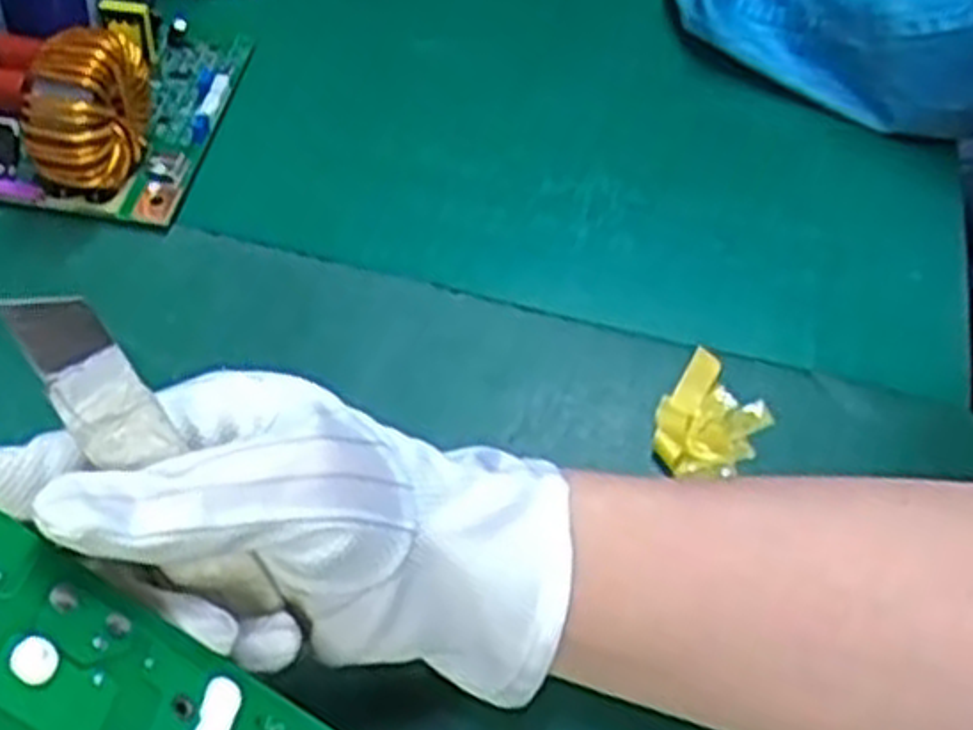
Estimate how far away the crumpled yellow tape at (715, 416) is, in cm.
43.2
